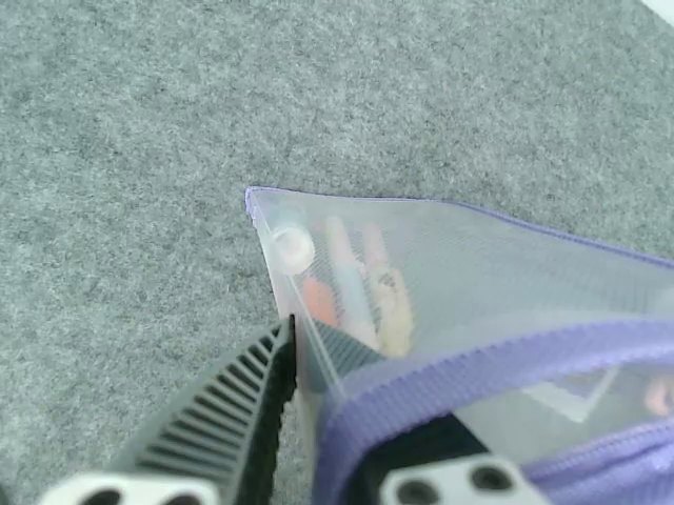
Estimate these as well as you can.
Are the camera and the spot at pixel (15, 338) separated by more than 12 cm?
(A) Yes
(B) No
(A) Yes

